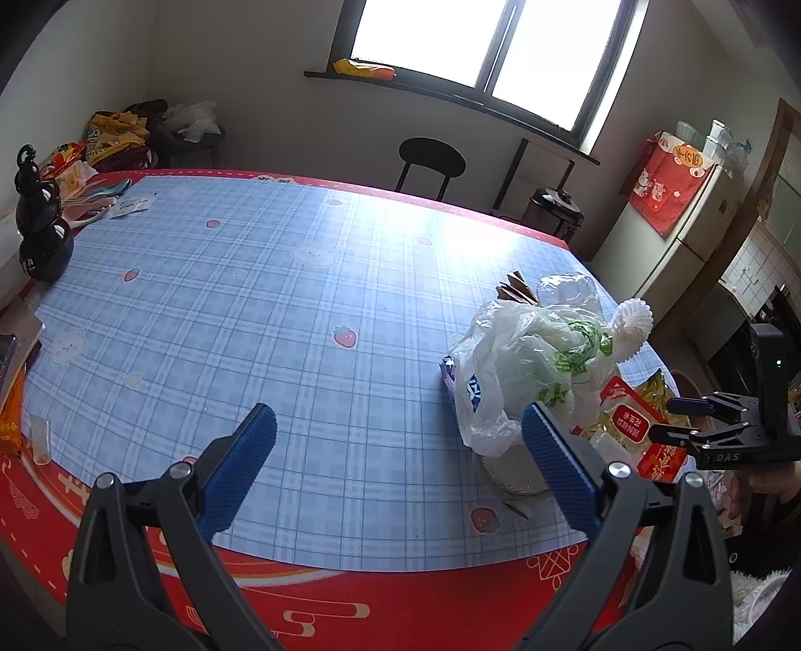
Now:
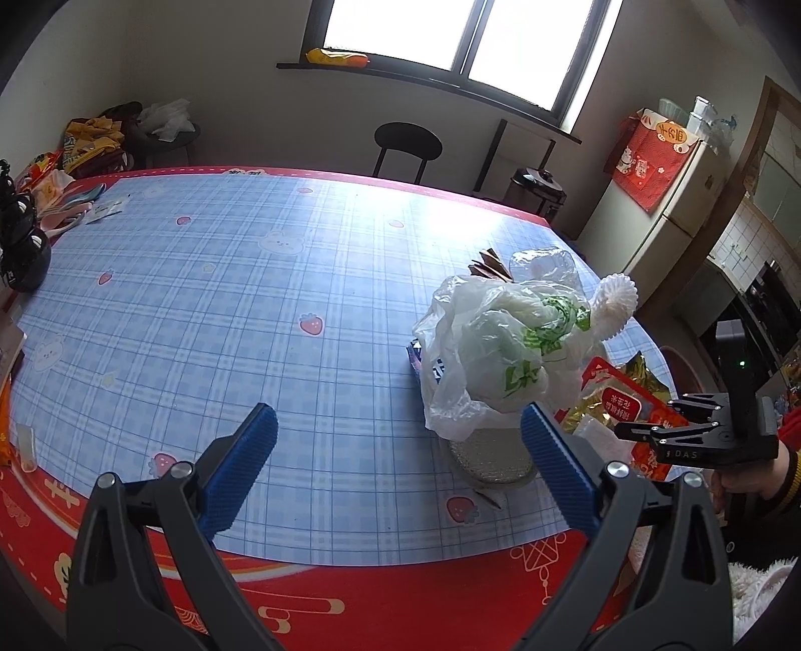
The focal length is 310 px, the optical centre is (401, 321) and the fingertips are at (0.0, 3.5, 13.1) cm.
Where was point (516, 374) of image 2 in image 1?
[548, 396]
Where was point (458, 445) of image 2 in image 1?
[490, 460]
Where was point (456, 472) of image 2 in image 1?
[484, 485]
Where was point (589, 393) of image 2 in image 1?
[605, 410]
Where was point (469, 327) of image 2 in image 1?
[506, 351]
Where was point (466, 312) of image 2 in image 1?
[501, 336]
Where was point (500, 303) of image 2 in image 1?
[533, 328]
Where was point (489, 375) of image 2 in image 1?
[524, 396]
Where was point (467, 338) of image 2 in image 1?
[503, 360]
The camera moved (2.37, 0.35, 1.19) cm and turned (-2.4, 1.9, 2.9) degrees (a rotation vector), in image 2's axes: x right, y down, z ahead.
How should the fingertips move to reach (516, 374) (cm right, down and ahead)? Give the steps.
In image 1: (548, 396)
Lens distortion: too large to triangulate
Estimated depth ≈ 20.2 cm
Right of the camera ≈ 8.0 cm
Down from the camera ≈ 3.7 cm
Offset = (right, down, depth) − fingertips = (8.0, 3.7, 20.2) − (0.0, 3.5, 13.1) = (8.0, 0.2, 7.1) cm
Between the fingers? no
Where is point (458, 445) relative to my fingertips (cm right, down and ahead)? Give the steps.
In image 1: (490, 460)
Lens distortion: too large to triangulate
Estimated depth ≈ 22.4 cm
Right of the camera ≈ 4.4 cm
Down from the camera ≈ 9.6 cm
Offset = (right, down, depth) − fingertips = (4.4, 9.6, 22.4) − (0.0, 3.5, 13.1) = (4.4, 6.1, 9.3) cm
Between the fingers? no
